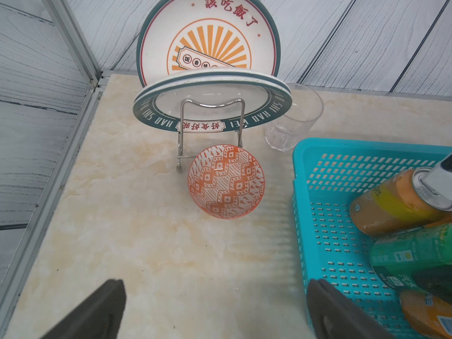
Prompt: Report the distance the orange patterned bowl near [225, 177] lies ahead of the fingertips along the gripper's heading. I need it in cm.
Response: 24.0

Prompt: Test item: indicate whether the orange patterned bowl is located left or right of the gripper.
Response: right

Prompt: How far must the end effector move forward until its tips are level with the green can (cm)?
Response: 10.7

Prompt: How much do the fingers need to go left or right to get in line with the green can (cm)? Count left as positive.
Response: -23.2

